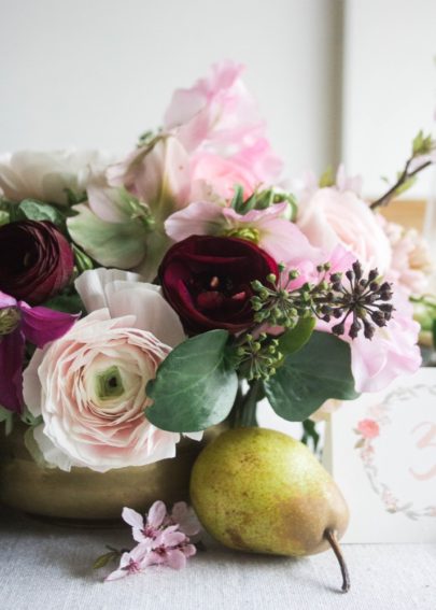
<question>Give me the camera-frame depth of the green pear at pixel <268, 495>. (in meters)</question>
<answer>around 0.550 m</answer>
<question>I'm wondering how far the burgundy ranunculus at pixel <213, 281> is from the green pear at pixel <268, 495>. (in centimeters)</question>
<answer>around 11.8 cm</answer>
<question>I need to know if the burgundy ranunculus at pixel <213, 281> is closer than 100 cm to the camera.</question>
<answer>yes</answer>
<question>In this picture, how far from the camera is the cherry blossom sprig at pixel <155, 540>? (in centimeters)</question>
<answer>around 56.3 cm</answer>
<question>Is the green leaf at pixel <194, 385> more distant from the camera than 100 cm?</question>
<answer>no</answer>
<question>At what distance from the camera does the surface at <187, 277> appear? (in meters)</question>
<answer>around 0.547 m</answer>
